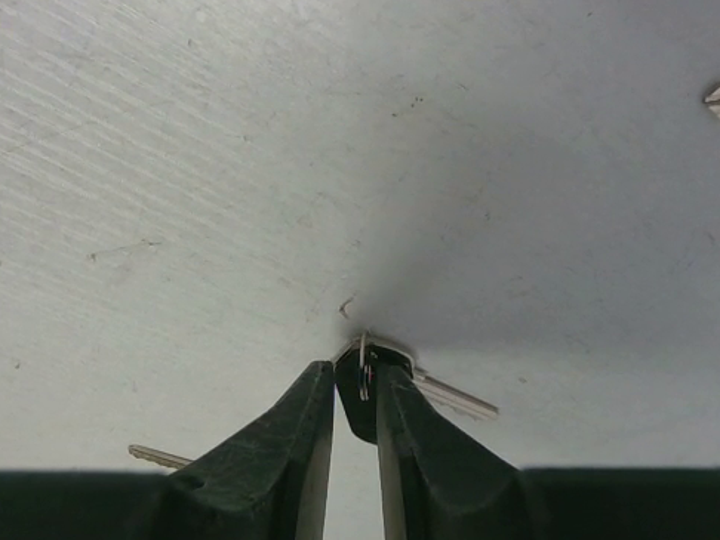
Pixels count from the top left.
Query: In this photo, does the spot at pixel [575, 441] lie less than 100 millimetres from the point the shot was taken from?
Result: no
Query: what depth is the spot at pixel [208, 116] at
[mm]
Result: 118 millimetres
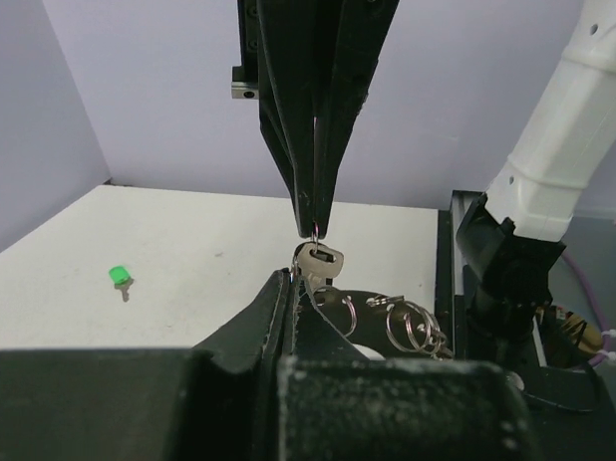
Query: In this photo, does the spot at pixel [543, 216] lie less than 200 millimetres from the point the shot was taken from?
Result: no
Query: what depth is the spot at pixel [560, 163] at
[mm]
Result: 306 millimetres
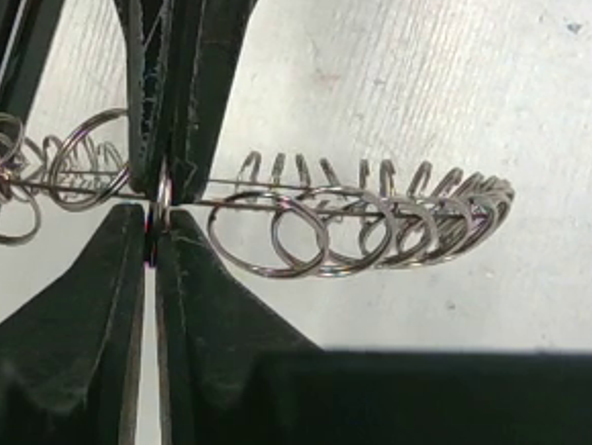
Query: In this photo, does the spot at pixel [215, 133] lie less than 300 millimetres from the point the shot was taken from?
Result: yes
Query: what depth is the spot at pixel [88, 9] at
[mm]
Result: 359 millimetres
